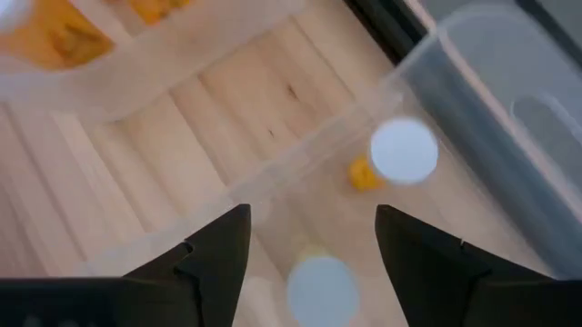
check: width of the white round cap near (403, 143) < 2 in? Yes
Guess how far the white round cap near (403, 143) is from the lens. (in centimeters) 11.1
